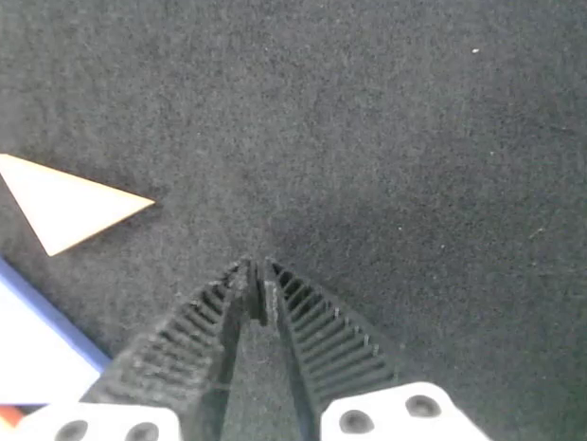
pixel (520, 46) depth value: 13.4 centimetres
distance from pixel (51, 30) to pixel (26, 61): 1.3 centimetres
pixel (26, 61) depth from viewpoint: 13.6 centimetres
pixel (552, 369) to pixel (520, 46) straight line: 10.3 centimetres
